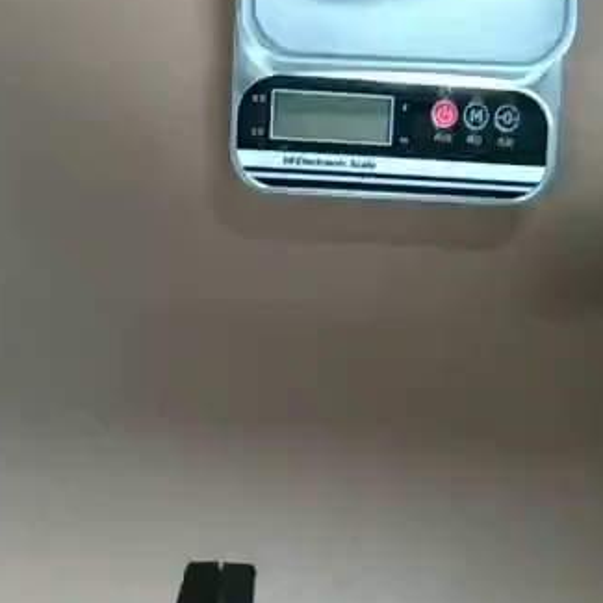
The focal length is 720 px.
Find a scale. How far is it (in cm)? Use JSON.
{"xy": [403, 38], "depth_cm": 30.4}
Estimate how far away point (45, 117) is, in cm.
33.4
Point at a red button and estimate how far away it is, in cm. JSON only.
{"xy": [446, 115], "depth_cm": 32.3}
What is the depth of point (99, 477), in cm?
34.9
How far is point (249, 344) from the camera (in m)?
0.35
